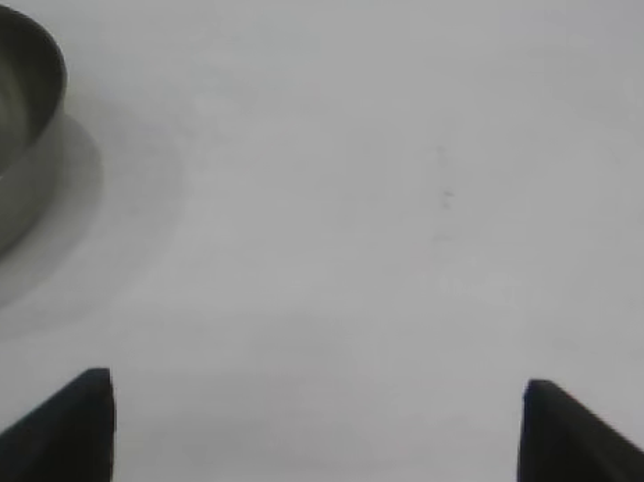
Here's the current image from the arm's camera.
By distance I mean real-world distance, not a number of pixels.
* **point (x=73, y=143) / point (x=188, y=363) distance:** 0.212 m
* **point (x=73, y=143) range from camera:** 0.520 m
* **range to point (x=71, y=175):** 0.498 m
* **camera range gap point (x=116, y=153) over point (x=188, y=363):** 0.114 m
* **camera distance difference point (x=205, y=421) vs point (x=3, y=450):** 0.283 m
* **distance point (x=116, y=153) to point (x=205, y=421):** 0.227 m
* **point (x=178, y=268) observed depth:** 0.444 m
